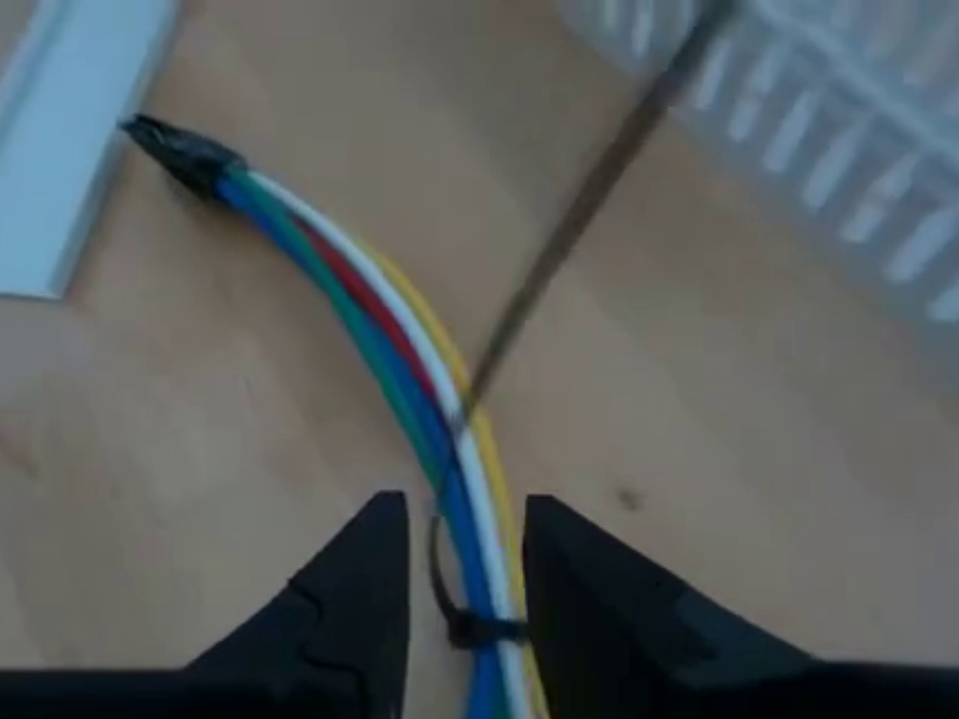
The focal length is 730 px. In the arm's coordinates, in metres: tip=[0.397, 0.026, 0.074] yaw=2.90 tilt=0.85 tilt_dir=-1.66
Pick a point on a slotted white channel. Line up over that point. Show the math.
Slotted white channel: at (915, 134)
Where the gripper would land: (480, 610)
Error right in the picture ≈ 0.109 m
Error up in the picture ≈ 0.099 m
Picture right, in the arm's axes = (cos(yaw), sin(yaw)) = (cos(2.90), sin(2.90)) = (-0.971, 0.239)
Picture up, in the arm's axes = (-sin(yaw), cos(yaw)) = (-0.239, -0.971)
Move = error right × picture right + error up × picture up = 0.109 × (-0.971, 0.239) + 0.099 × (-0.239, -0.971) = (-0.130, -0.070) m
New position = tip + move = (0.397, 0.026) + (-0.130, -0.070) = (0.267, -0.044) m
Distance to move = √((-0.130)² + (-0.070)²) = 0.148 m
Lined up before moving (within 0.02 m)? 0.148 ≥ 0.02, so no
